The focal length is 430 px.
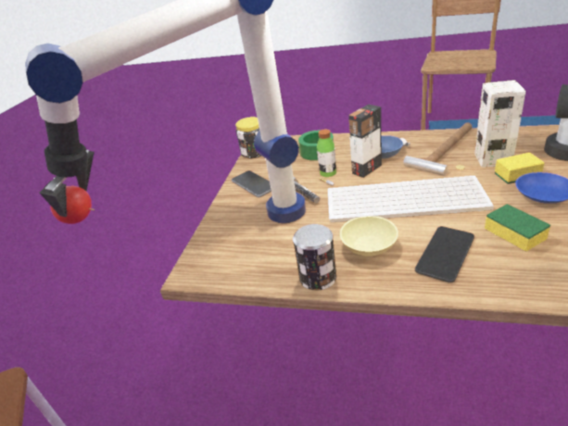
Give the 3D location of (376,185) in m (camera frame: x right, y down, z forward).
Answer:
(0.231, -0.069, 1.078)

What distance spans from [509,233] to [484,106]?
0.365 meters

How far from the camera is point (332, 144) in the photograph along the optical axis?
1.126m

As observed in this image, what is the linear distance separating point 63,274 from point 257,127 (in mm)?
1627

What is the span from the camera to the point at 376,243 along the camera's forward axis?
0.915m

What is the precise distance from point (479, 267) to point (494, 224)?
0.113 metres

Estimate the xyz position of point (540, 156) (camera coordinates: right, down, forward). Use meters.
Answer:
(0.655, -0.144, 1.108)

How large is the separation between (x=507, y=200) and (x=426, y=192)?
17.3 cm

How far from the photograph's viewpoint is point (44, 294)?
7.215ft

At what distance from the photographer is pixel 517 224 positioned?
2.798 ft

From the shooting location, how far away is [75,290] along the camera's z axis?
2.189 m

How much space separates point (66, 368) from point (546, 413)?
178.4 centimetres

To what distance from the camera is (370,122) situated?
1.076m

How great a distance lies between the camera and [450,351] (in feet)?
5.298

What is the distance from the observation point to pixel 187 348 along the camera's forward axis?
1.789 metres

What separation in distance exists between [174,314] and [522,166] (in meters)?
1.526

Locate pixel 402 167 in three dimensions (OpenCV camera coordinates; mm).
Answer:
(318, -124, 1160)

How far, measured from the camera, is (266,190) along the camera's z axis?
1.143m
